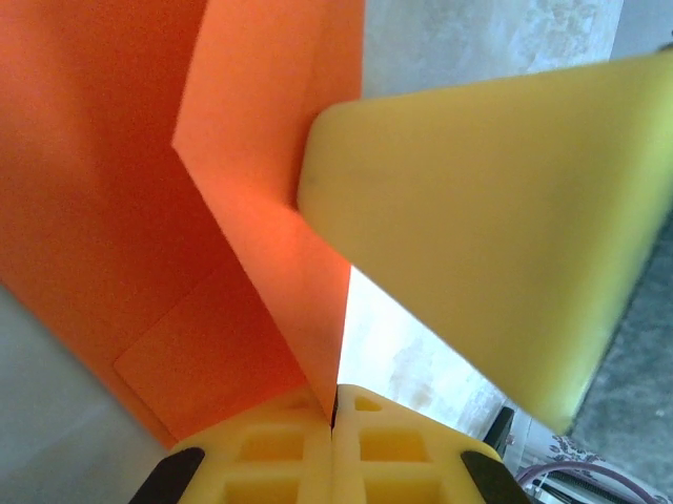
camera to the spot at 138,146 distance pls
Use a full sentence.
In camera coordinates, the spot at 138,146 has a depth of 6.2 cm.

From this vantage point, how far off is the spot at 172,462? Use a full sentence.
From the lens, the spot at 172,462 is about 6.0 cm away.

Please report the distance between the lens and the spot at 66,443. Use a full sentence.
Along the camera's viewing axis, the spot at 66,443 is 6.5 cm out.

